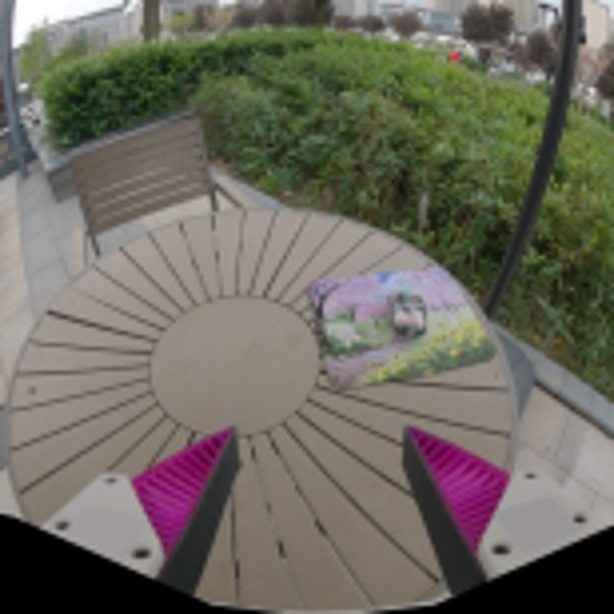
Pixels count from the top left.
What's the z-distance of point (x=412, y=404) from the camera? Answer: 0.44 m
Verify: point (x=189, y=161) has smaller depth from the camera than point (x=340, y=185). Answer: yes
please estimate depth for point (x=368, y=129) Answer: 1.92 m
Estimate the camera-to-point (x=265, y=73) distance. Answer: 2.59 m
